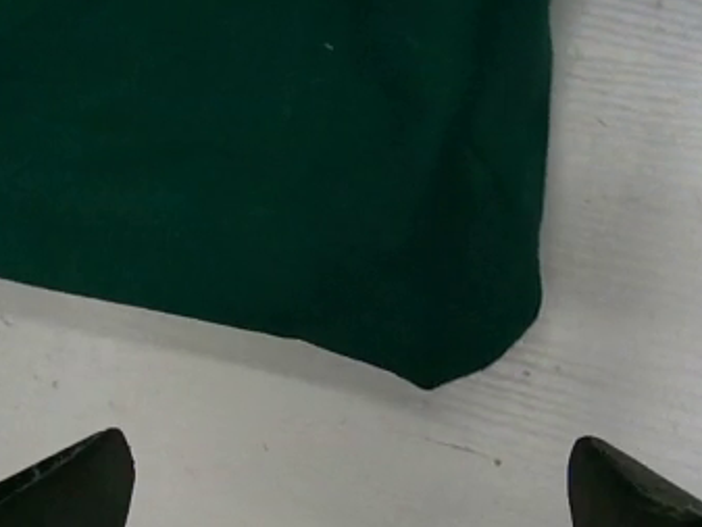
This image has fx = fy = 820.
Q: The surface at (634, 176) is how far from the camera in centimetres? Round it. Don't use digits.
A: twenty-six centimetres
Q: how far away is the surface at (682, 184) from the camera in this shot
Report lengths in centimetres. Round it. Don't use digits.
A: twenty-six centimetres
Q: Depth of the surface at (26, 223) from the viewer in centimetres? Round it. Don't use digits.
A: twenty-five centimetres
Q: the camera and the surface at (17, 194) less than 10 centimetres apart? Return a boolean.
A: false
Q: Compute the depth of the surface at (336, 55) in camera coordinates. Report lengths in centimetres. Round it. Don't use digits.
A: twenty-two centimetres
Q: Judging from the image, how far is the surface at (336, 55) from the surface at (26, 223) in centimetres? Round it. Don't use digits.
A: eleven centimetres
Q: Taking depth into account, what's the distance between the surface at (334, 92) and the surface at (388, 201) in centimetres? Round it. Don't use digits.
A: three centimetres
